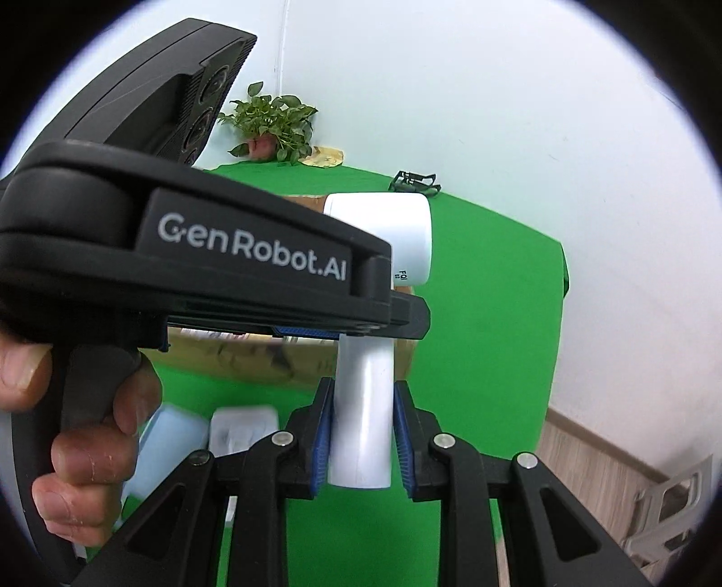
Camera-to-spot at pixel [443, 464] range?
Looks like 7.3 centimeters.
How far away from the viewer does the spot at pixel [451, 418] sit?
It's 26.8 centimeters away.
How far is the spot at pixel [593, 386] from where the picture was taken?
About 83.4 centimeters from the camera.
